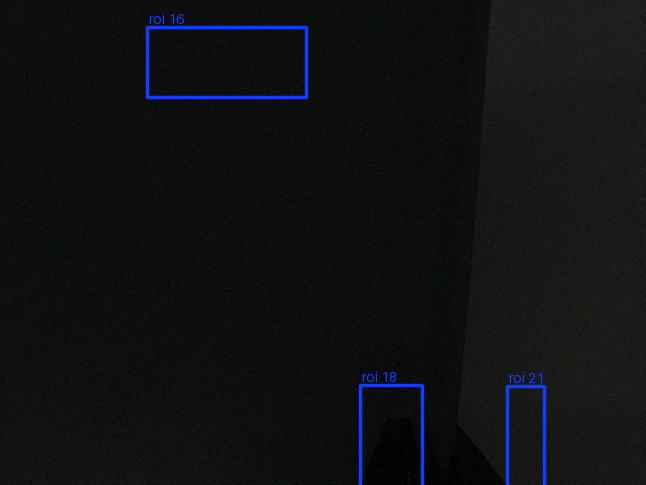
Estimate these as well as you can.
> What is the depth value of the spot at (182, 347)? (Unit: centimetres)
about 12.6 centimetres
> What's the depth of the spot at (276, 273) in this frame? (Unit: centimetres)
about 12.7 centimetres
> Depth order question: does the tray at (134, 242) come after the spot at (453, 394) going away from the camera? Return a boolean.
true
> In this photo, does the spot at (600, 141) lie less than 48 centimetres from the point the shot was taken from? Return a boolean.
true
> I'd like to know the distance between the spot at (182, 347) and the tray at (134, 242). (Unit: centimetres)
about 2.7 centimetres
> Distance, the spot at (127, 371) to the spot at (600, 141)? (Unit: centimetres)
about 22.3 centimetres
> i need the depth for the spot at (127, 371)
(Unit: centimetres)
about 12.8 centimetres
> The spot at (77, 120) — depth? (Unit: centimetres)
about 16.4 centimetres
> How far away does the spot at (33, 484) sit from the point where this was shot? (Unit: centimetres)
about 12.4 centimetres
